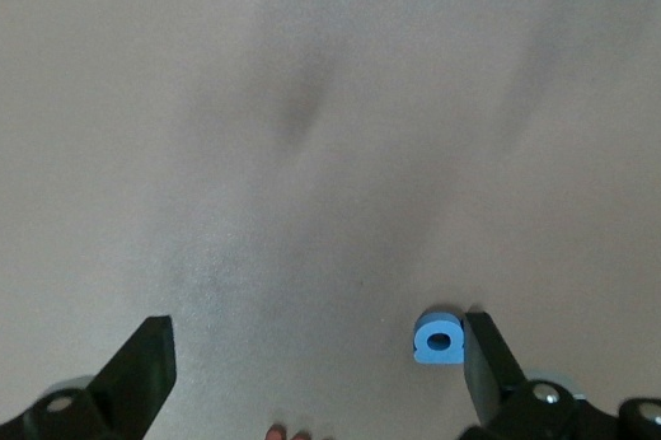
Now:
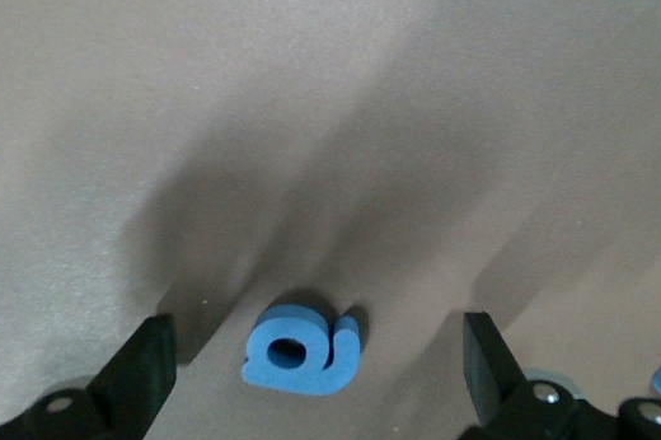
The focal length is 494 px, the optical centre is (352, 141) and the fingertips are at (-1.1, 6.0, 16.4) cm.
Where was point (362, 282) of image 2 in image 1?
[475, 292]
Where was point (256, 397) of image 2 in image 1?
[424, 370]
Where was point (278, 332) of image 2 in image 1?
[432, 330]
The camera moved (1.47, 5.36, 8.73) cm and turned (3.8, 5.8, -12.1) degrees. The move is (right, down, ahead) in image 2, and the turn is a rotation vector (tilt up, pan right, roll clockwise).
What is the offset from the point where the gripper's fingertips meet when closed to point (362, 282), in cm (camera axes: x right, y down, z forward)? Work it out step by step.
In image 1: (475, 292)
Lens distortion: small
Without the rotation = (475, 292) rotated by (-3.8, -5.8, 12.1) degrees = (388, 343)
Shift in y = 343 - 282 = 61 px
Pixels from centre = 343 - 141 = 202 px
Depth = (focal length · move down - pixels from centre · move ahead) / shift = (494 · 5.36 - 202 · 8.73) / 61 = (2647.84 - 1763.46) / 61 = 884.38 / 61 = 14.5 cm
Right of the camera = (x - centre x) · depth / focal length = (362 - 352) · 14.5 / 494 = 0.3 cm
Down from the camera = (y - centre y) · depth / focal length = (282 - 141) · 14.5 / 494 = 4.1 cm
From the fingertips = (right, down, depth) - fingertips = (0.3, 4.1, 14.5) - (-1.1, 6.0, 16.4) = (1.4, -1.9, -1.9) cm
If I closed now, would that point be between the fingertips? no
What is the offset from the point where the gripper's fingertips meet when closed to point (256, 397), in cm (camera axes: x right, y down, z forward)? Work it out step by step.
In image 1: (424, 370)
Lens distortion: small
Without the rotation = (424, 370) rotated by (-3.8, -5.8, 12.1) degrees = (321, 415)
Shift in x = 321 - 256 = 65 px
Pixels from centre = 321 - 352 = -31 px
Depth = (focal length · move right - pixels from centre · move ahead) / shift = (494 · 1.47 - (-31) · 8.73) / 65 = (726.18 - (-270.63)) / 65 = 996.81 / 65 = 15.3 cm
Right of the camera = (x - centre x) · depth / focal length = (256 - 352) · 15.3 / 494 = -3.0 cm
Down from the camera = (y - centre y) · depth / focal length = (397 - 141) · 15.3 / 494 = 7.9 cm
From the fingertips = (right, down, depth) - fingertips = (-3.0, 7.9, 15.3) - (-1.1, 6.0, 16.4) = (-1.9, 1.9, -1.1) cm
If I closed now, would that point be between the fingertips? no
